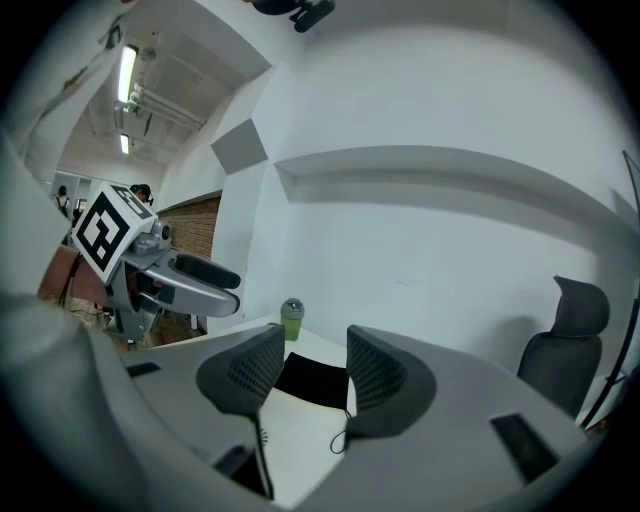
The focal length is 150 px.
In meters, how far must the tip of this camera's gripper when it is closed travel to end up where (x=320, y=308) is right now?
0.569

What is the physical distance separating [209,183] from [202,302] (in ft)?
4.536

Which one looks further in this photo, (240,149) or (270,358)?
(240,149)

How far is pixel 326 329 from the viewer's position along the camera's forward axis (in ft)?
2.037

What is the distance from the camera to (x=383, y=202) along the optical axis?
1.775ft

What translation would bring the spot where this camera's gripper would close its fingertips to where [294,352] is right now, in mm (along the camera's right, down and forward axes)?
(-76, 280, 339)

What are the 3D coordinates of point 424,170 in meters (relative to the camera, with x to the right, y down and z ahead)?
(0.393, -0.307, 0.459)

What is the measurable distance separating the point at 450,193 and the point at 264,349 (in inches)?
26.28

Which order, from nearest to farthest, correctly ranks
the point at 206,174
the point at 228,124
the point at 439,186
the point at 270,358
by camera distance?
the point at 270,358
the point at 439,186
the point at 228,124
the point at 206,174

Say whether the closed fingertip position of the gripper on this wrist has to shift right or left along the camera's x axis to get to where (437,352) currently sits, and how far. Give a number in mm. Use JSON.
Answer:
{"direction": "right", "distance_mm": 68}

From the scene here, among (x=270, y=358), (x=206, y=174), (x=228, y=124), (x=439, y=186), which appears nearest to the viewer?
(x=270, y=358)

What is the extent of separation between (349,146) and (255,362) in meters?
0.585

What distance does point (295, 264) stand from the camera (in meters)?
0.714

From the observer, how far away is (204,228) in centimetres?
128.5

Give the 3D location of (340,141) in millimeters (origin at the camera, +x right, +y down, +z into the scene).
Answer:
(75, -396, 467)

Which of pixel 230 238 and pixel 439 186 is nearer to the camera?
pixel 439 186

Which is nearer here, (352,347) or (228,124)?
(352,347)

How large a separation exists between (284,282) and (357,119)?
30.47 inches

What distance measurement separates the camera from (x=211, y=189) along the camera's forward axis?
1002 mm

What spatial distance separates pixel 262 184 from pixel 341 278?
1.724 feet

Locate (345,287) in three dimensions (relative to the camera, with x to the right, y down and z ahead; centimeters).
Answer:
(10.4, 14.2, 59.5)

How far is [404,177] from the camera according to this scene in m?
0.503

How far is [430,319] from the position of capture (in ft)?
1.442

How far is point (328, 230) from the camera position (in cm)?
64.5

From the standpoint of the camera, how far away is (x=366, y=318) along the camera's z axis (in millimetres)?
547

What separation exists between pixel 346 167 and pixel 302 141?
216 mm

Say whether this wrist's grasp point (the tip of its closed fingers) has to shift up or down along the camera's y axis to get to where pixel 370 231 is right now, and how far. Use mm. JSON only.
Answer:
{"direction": "up", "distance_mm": 133}
